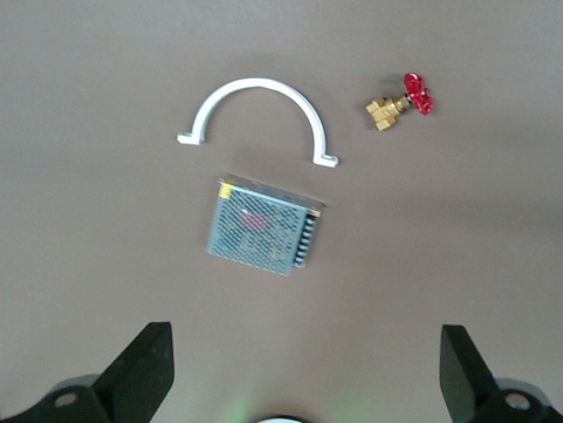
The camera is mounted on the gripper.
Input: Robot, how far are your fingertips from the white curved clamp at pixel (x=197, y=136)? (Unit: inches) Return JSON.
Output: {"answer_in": 17.4}
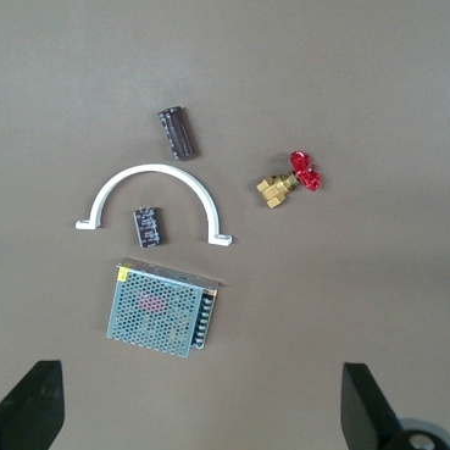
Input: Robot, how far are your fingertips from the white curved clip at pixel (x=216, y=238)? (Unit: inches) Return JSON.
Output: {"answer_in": 16.9}
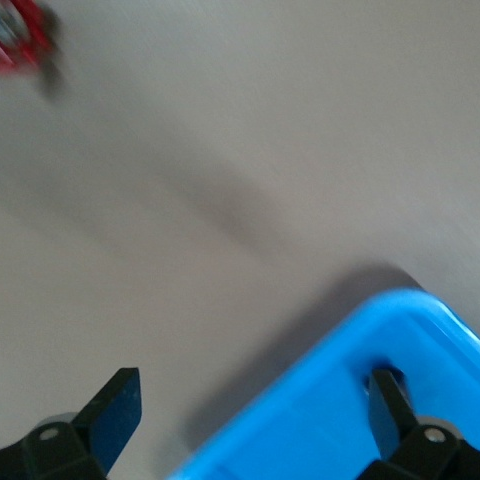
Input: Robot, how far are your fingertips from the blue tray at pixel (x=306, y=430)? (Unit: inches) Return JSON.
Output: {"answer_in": 6.2}
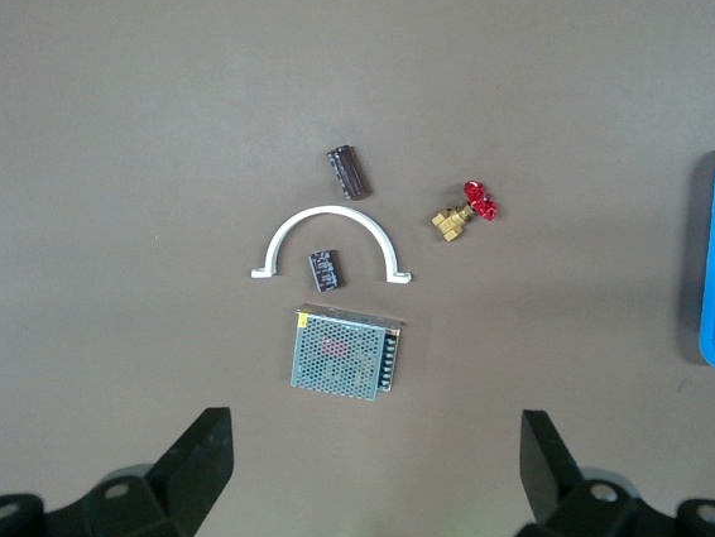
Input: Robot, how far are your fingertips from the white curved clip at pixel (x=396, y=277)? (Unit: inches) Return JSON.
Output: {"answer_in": 17.2}
